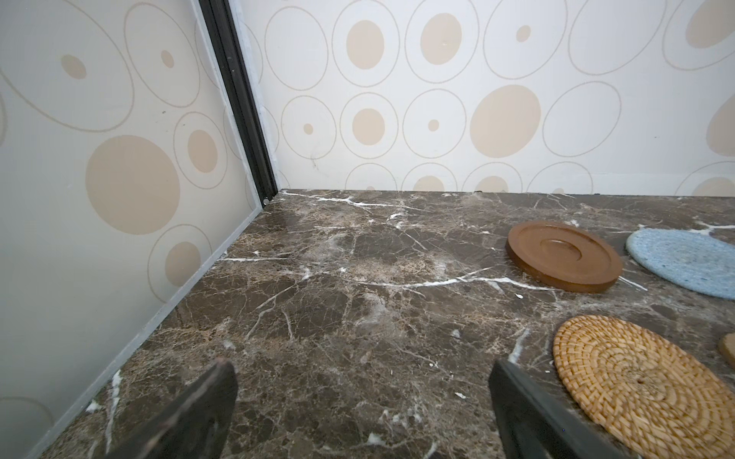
In the wrist camera image, pointing straight at the rattan coaster at x=644, y=389 requires the gripper to move down.
The off-center distance of the round brown wooden coaster at x=565, y=257 from the gripper centerline is 23.2 centimeters right.
Lining my fingers up with the rattan coaster at x=644, y=389 takes a sideways move of 19.8 centimeters right.
The depth at the round brown wooden coaster at x=565, y=257 is 29.4 centimeters.
